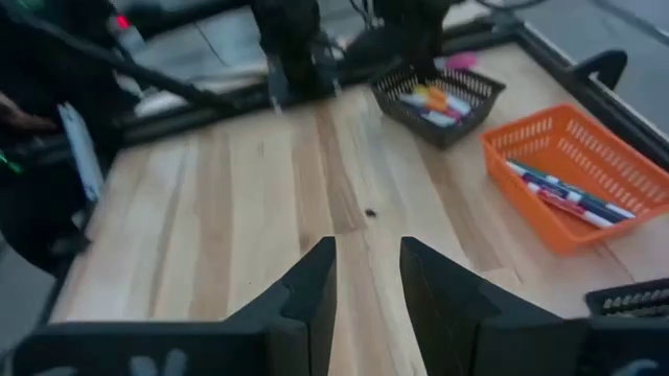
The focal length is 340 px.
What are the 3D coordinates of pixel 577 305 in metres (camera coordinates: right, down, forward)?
(0.215, 0.102, 0.298)

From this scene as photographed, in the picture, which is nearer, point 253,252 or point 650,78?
point 253,252

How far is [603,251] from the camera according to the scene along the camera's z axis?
322 millimetres

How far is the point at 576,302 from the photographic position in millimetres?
299

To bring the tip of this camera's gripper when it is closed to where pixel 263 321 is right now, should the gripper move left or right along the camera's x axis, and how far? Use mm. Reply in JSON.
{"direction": "left", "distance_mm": 23}

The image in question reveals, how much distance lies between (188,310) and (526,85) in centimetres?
54.0

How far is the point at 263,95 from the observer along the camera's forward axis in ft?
1.929

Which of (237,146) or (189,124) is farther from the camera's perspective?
(189,124)

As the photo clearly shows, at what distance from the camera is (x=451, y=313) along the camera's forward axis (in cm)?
6.9

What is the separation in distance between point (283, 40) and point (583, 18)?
235.1cm

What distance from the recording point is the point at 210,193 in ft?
1.601

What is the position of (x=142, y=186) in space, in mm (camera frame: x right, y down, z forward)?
(-302, -5, 531)

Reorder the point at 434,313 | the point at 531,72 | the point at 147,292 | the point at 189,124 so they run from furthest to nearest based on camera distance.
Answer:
the point at 189,124, the point at 531,72, the point at 147,292, the point at 434,313

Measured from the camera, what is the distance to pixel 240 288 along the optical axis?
38.0 centimetres

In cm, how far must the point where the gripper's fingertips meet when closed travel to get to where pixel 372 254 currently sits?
27.0

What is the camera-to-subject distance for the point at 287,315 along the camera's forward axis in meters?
0.060

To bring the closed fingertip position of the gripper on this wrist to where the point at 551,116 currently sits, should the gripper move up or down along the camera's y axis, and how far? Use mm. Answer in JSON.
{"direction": "up", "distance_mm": 102}

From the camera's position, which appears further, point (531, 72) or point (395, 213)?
point (531, 72)

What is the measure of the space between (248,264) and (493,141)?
1.037 ft

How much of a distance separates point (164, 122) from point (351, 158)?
1.184 feet

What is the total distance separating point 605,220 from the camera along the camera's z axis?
32.6 cm

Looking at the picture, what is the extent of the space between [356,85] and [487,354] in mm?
563

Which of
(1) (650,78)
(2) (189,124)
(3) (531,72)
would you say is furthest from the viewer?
(1) (650,78)

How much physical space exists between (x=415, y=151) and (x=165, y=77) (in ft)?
1.314

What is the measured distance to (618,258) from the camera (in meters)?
0.315

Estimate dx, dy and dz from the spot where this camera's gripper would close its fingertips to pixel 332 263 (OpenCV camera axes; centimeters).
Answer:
(-1.1, 0.0, -2.2)

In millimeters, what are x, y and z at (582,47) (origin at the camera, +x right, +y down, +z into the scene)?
(1383, -795, 1875)
